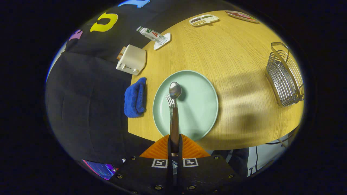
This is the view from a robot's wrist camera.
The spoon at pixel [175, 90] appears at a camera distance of 20.9 centimetres.
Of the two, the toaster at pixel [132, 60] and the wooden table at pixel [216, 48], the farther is the toaster.
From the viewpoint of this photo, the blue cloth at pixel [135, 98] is 34.0 centimetres away.
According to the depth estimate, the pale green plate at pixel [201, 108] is 19.2 centimetres from the camera.
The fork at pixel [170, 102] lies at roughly 24.4 centimetres from the camera.
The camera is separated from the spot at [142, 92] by 34.8 centimetres.
